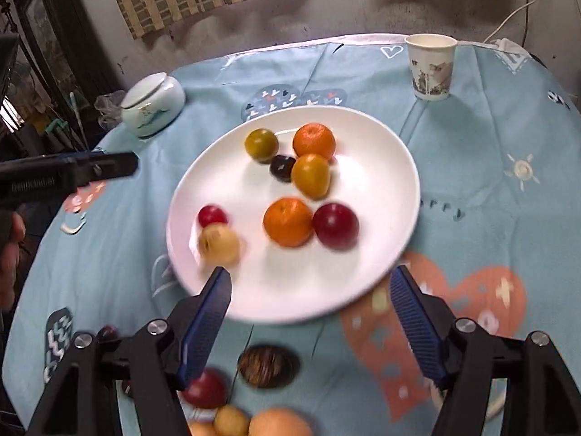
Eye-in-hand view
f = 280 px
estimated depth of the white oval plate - 22.9 centimeters
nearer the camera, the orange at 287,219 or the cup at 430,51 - the orange
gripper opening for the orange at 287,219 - 4.2 centimeters
